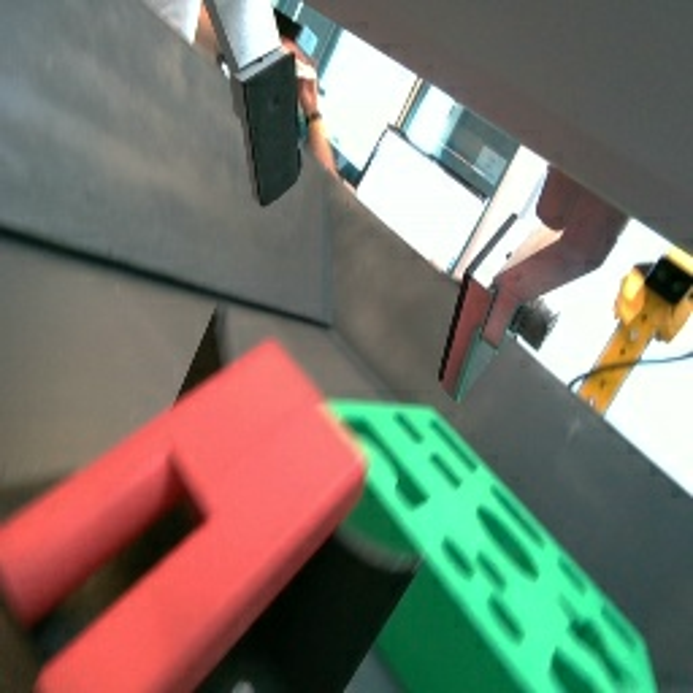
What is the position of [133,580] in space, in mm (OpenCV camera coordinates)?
(-76, 66, 156)

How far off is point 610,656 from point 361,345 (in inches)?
16.09

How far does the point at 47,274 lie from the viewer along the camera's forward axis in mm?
273

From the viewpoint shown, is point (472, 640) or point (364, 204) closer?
point (472, 640)

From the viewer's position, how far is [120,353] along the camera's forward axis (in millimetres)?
264

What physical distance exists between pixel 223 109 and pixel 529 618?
18.41 inches

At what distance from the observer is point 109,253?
328 mm

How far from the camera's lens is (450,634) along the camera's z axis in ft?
0.67

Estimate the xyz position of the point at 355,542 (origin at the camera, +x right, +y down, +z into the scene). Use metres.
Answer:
(0.006, 0.054, 0.154)

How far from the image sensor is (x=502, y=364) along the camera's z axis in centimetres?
55.0

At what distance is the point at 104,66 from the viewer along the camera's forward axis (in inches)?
13.70

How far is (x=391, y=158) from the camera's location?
2515 millimetres

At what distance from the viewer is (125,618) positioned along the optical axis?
0.11 meters

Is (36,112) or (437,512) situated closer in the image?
(437,512)

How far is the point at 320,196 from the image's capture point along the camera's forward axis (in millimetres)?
669

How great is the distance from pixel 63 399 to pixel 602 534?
530 millimetres

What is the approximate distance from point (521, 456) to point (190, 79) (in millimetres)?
500

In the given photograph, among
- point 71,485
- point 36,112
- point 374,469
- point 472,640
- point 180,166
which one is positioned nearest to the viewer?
point 71,485

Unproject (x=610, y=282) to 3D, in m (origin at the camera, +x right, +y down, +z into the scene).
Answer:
(1.436, -0.252, 2.212)

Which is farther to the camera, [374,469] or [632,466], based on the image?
[632,466]

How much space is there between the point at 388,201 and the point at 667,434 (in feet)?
5.77

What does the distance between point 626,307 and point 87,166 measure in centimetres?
60.2

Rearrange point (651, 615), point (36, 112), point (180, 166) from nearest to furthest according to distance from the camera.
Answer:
point (36, 112), point (180, 166), point (651, 615)
